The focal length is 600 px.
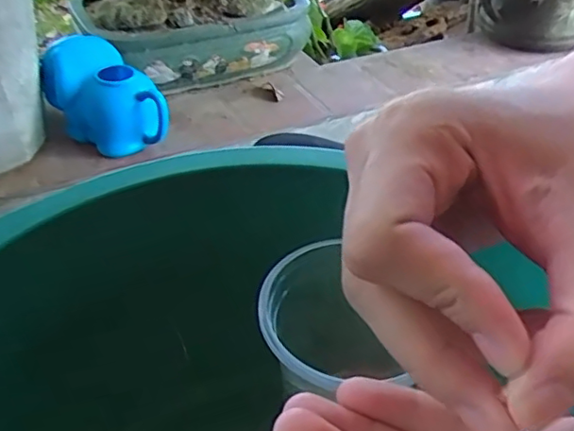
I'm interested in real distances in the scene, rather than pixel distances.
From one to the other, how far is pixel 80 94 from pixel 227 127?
0.661 feet

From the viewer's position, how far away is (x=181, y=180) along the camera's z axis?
328 millimetres

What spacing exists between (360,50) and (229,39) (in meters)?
0.294

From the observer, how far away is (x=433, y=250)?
147 mm

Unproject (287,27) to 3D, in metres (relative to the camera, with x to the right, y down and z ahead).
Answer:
(0.001, -0.285, 0.911)

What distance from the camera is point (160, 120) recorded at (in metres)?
0.769

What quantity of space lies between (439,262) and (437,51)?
0.986 meters

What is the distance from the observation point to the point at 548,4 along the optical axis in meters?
0.979

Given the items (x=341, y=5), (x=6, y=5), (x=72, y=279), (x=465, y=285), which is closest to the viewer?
(x=465, y=285)

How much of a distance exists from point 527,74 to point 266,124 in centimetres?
46.8

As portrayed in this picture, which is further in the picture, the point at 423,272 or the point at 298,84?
the point at 298,84

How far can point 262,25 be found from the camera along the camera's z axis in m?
0.894

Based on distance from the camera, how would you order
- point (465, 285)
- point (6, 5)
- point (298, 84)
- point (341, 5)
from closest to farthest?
1. point (465, 285)
2. point (6, 5)
3. point (298, 84)
4. point (341, 5)

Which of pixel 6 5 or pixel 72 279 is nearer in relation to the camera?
pixel 72 279

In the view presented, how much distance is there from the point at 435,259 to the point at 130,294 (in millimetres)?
247

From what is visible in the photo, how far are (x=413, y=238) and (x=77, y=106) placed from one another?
721mm

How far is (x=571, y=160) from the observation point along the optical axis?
170mm

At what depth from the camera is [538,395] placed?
0.145 metres

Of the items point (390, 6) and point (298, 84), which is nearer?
point (298, 84)

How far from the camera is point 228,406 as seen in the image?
1.276 feet

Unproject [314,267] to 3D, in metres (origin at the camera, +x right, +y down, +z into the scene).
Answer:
(0.015, 0.028, 0.325)

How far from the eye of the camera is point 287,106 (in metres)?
0.903

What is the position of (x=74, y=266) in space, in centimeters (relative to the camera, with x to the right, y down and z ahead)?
(-11.7, 2.8, 32.9)
